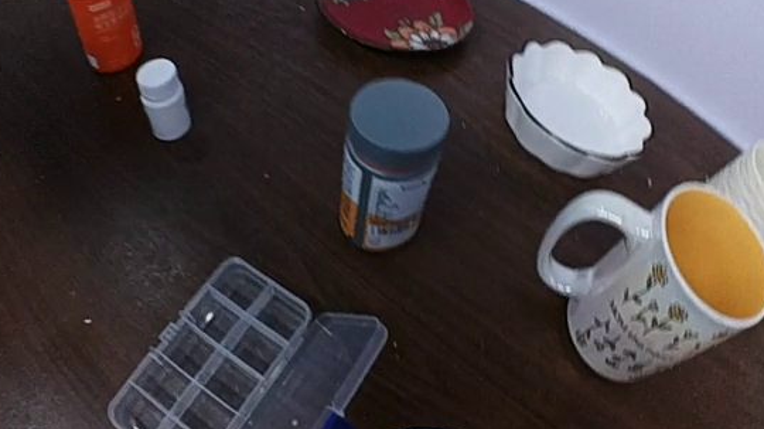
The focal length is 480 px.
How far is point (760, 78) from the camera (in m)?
0.435
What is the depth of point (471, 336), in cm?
30.3
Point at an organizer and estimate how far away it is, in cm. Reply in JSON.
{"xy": [244, 390], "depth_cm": 25.6}
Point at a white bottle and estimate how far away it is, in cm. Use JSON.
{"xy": [161, 92], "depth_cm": 29.3}
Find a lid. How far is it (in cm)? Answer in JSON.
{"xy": [398, 118], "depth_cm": 23.9}
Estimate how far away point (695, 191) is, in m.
0.244
